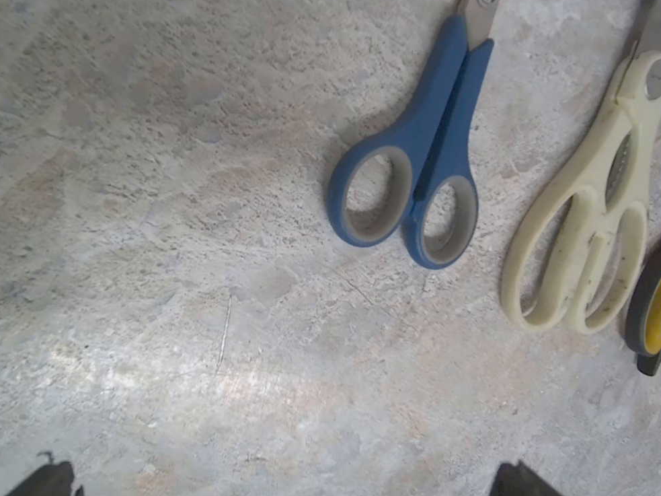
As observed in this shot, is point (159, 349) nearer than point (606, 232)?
Yes

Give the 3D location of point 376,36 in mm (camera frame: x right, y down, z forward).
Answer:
(14, -64, 144)

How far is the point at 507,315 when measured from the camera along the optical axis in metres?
0.211

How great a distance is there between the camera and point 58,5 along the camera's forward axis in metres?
0.101

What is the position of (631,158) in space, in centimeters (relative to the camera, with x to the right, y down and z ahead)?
(13.2, -3.8, 21.3)

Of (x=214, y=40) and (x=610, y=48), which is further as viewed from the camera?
(x=610, y=48)

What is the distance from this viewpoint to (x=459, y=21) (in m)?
0.151

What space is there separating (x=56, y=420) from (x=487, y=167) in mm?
173

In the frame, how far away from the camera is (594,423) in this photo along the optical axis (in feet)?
0.951

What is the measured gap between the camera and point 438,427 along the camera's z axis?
0.718 ft

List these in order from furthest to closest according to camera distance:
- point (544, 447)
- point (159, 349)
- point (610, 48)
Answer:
1. point (544, 447)
2. point (610, 48)
3. point (159, 349)

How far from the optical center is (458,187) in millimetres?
175

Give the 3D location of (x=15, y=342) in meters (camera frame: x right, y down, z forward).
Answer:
(-0.087, 0.024, 0.118)

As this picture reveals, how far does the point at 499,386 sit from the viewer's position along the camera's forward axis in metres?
0.233

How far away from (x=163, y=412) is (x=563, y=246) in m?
0.179

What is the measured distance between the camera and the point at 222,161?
13.2cm

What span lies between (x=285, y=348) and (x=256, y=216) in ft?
0.158

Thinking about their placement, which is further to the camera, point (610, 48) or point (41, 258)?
point (610, 48)

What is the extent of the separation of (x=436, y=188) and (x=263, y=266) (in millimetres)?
67

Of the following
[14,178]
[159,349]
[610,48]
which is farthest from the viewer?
[610,48]

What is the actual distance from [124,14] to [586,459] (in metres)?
0.332

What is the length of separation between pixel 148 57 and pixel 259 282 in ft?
0.238

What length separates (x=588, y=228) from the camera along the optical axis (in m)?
0.209
